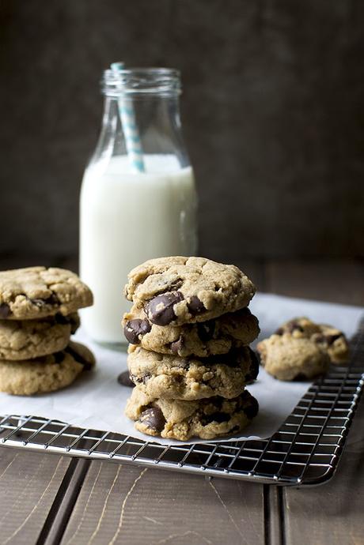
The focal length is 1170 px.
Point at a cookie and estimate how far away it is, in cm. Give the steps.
Location: (192, 334)
Endpoints: (124, 334), (259, 331)
Size in pixels = √((259 - 124)² + (334 - 331)²) = 135 px
Physical size ≈ 6.8 cm
Depth = focal length · physical size / size in pixels = 1170 · 6.8 / 135 = 58.9 cm
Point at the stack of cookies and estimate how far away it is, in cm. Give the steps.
Location: (191, 348)
Endpoints: (186, 258), (194, 435)
Size in pixels = √((194 - 186)² + (435 - 258)²) = 177 px
Physical size ≈ 9.0 cm
Depth = focal length · physical size / size in pixels = 1170 · 9.0 / 177 = 59.5 cm
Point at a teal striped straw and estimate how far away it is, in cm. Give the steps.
Location: (130, 129)
Endpoints: (115, 62), (139, 171)
Size in pixels = √((139 - 115)² + (171 - 62)²) = 112 px
Physical size ≈ 7.0 cm
Depth = focal length · physical size / size in pixels = 1170 · 7.0 / 112 = 73.1 cm
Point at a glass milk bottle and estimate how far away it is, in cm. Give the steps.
Location: (134, 190)
Endpoints: (108, 342), (153, 69)
Size in pixels = √((153 - 108)² + (342 - 69)²) = 277 px
Physical size ≈ 17.7 cm
Depth = focal length · physical size / size in pixels = 1170 · 17.7 / 277 = 74.8 cm
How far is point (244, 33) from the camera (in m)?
1.01
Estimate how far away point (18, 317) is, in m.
0.63
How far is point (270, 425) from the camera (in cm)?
61.3
